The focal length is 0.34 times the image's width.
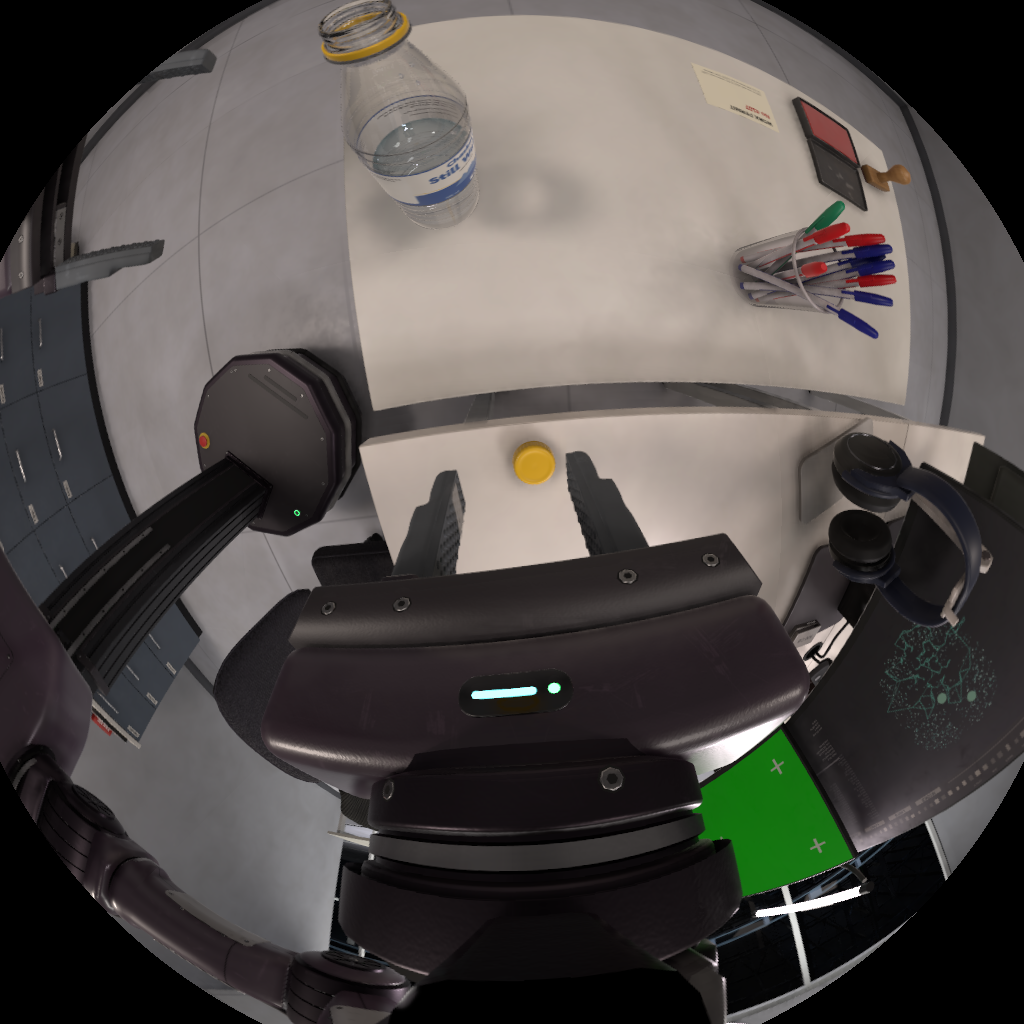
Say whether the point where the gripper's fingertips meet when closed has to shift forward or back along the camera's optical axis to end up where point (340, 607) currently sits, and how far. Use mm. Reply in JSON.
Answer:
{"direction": "back", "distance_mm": 89}

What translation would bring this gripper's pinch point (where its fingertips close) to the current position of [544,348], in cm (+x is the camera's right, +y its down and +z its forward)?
(2.6, -12.1, 10.0)

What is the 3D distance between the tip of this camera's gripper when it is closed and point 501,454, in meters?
0.096

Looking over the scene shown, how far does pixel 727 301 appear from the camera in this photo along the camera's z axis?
237mm

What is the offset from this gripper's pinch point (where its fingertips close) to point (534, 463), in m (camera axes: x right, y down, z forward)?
(0.015, -0.019, 0.082)

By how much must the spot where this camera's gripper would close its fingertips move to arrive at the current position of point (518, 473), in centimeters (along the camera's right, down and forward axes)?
(0.4, -1.2, 8.5)

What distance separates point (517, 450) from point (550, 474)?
0.030 metres

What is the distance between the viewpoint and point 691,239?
0.211 metres

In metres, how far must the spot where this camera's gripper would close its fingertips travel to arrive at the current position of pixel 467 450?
0.100

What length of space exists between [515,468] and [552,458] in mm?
28

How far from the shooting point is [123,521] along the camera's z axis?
0.922m

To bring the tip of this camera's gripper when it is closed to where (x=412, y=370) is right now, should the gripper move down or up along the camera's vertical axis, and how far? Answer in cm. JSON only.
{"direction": "up", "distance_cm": 10.5}

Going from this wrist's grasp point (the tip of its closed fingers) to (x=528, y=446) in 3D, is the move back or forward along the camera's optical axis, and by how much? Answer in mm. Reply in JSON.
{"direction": "forward", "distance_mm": 78}

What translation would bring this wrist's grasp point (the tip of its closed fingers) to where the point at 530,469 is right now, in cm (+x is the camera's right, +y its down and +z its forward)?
(1.3, -1.5, 8.5)

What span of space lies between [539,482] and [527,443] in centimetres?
3.0

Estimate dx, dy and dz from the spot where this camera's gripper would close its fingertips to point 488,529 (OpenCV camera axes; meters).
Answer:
(-0.020, 0.030, 0.122)

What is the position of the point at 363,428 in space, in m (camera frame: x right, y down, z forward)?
(-0.454, -0.255, 0.962)

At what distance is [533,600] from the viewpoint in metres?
0.069

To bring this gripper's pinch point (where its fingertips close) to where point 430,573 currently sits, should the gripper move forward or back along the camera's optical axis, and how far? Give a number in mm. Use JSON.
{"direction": "back", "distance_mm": 62}

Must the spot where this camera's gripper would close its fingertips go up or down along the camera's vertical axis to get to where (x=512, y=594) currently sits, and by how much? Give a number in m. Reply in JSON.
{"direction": "down", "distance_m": 0.033}
